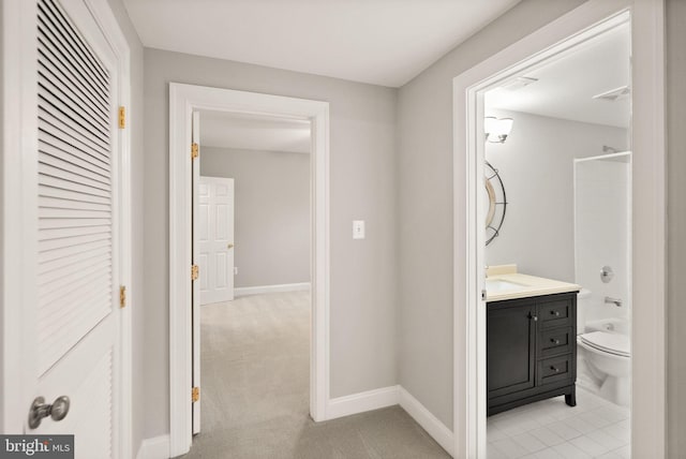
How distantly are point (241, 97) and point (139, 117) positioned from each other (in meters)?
0.59

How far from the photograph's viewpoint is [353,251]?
8.30 ft

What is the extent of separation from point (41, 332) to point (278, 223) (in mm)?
5729

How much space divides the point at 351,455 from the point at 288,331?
2.33 meters

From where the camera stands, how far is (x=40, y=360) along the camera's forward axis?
0.90 metres

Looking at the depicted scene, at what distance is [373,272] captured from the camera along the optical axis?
102 inches

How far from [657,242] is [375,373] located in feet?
6.40

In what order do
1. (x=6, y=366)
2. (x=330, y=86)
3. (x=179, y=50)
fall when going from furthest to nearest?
(x=330, y=86) → (x=179, y=50) → (x=6, y=366)

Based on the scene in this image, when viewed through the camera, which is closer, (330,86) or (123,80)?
(123,80)

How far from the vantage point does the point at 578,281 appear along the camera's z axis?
357cm

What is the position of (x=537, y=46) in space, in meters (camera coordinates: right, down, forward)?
(0.83, -0.78, 1.53)

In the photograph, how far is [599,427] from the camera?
93.4 inches

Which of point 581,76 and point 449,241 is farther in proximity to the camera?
point 581,76

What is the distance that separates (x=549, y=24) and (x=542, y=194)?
7.40 ft

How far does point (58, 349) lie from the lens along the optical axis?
101cm

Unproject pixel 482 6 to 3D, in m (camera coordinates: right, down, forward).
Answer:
(0.64, -1.02, 1.63)

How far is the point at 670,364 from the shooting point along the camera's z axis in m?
1.11

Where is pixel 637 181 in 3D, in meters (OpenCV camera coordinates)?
(0.98, -0.16, 1.18)

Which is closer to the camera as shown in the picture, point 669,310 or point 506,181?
point 669,310

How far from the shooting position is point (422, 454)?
6.84 ft

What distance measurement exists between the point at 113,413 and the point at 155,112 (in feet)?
5.07

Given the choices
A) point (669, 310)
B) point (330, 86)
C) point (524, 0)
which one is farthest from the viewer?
point (330, 86)

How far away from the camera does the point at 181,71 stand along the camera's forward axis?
2.10 metres
